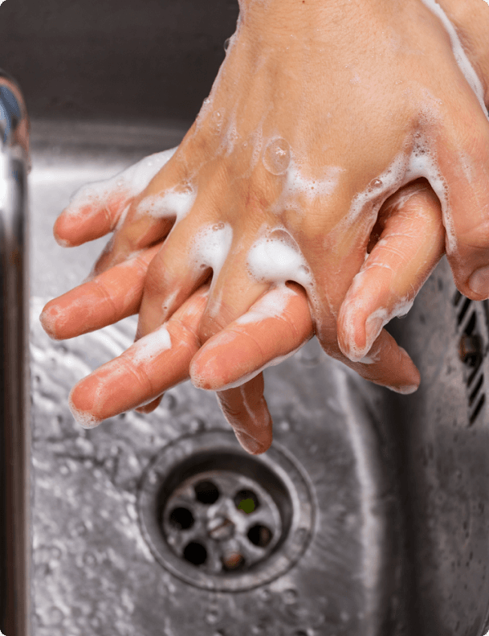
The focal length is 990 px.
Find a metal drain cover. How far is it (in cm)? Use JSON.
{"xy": [226, 511], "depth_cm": 41.3}
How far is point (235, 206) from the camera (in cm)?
32.2
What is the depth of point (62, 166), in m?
0.51
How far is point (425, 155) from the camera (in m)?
0.30
